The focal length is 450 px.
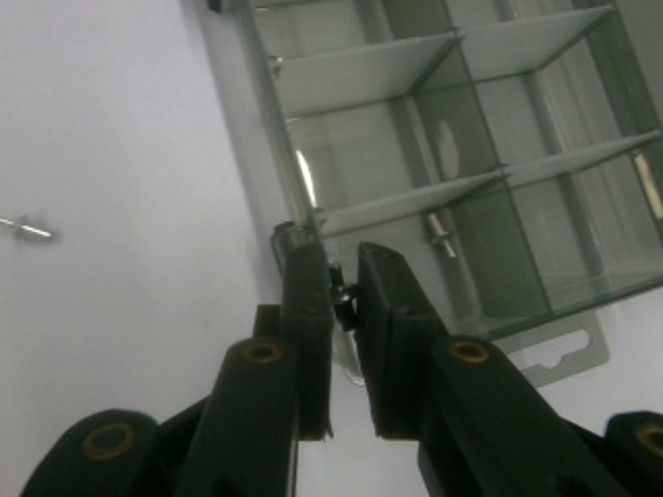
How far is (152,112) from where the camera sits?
16.4 cm

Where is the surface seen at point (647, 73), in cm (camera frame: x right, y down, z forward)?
(14.5, -8.1, 21.7)

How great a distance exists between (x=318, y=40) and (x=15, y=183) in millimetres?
126

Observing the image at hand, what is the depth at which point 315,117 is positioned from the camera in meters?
0.177

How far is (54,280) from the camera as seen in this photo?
14.9 cm

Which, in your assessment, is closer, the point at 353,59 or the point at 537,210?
the point at 353,59

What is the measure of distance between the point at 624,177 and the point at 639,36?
7.0cm

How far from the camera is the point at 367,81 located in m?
0.164

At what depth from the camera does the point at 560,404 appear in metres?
0.187

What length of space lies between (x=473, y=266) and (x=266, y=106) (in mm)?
101

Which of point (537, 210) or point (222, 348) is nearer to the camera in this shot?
point (222, 348)

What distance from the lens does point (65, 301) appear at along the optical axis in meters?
0.148

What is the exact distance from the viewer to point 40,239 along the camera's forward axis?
0.149 m

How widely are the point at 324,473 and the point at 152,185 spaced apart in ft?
0.399

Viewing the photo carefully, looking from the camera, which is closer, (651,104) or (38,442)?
(38,442)

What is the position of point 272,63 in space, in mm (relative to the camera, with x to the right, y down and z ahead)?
(-18, -55, 133)

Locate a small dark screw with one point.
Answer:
(338, 301)

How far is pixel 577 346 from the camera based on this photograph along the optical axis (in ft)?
0.629
